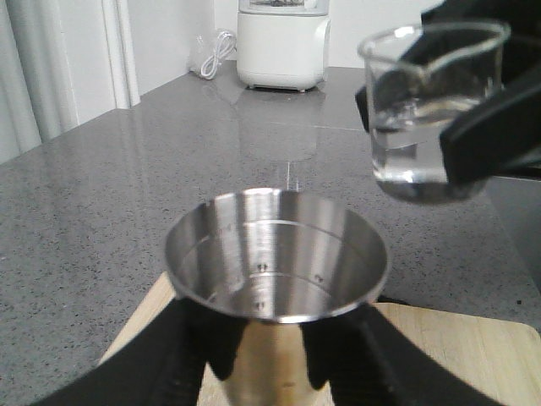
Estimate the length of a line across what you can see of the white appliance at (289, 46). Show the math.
Real size ≈ 20.7 cm
Opposite edges: (236, 46), (326, 46)
Apparent size = 326 − 236 = 90 px
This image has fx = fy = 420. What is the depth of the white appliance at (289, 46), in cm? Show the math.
Depth = focal length × real size / apparent size = 420 × 20.7 / 90 = 96.6 cm
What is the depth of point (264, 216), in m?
0.108
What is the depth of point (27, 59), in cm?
60.8
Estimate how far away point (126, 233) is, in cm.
42.0
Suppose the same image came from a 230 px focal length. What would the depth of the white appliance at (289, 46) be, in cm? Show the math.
Depth = focal length × real size / apparent size = 230 × 20.7 / 90 = 52.9 cm
